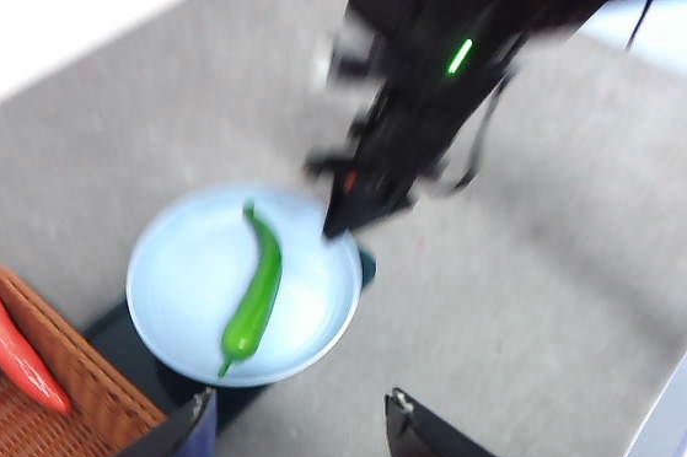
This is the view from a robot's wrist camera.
Relative to the gripper, the plate @ (x=183, y=331) is on the left.
To be level with the plate @ (x=183, y=331), the gripper must still advance 32.7 centimetres.
